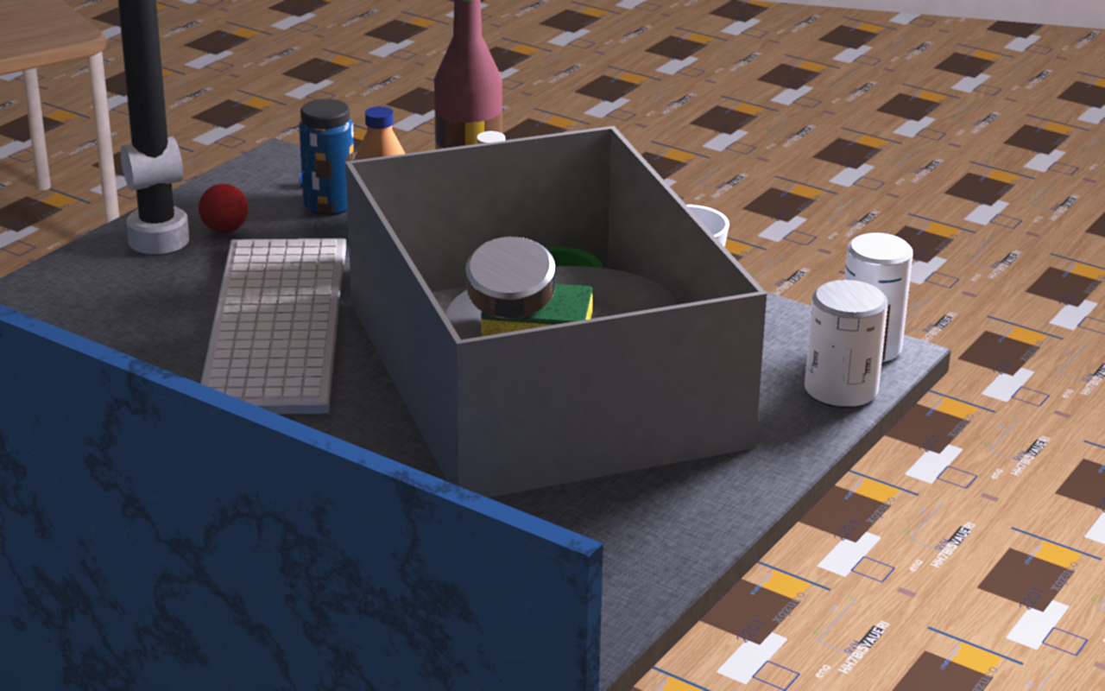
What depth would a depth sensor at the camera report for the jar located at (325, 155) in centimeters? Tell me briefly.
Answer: Roughly 236 cm.
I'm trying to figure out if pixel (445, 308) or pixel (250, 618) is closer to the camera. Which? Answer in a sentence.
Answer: Pixel (250, 618) is closer to the camera.
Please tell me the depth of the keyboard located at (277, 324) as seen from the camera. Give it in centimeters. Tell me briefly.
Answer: Depth: 215 cm.
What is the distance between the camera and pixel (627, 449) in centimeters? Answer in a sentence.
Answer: It's about 193 cm away.
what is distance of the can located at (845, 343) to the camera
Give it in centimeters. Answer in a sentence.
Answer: I'd say 201 cm.
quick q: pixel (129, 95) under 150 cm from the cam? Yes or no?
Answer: no
